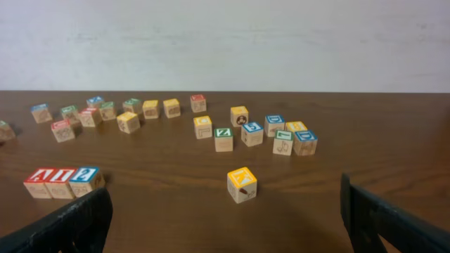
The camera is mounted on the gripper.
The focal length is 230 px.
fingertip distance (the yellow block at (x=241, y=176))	8 inches.
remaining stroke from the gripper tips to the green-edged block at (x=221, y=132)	11 inches.
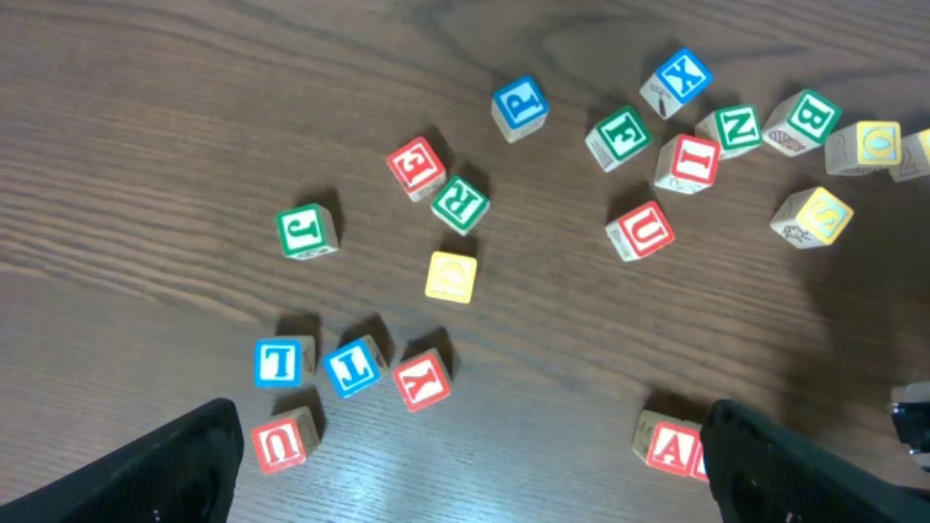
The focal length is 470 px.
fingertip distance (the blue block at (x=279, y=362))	10 inches.
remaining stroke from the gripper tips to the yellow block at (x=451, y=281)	8 inches.
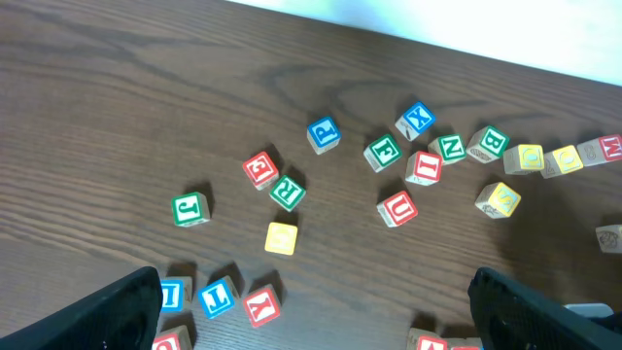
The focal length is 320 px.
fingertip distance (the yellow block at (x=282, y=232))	10 inches.
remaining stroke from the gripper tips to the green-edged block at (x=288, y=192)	9 inches.
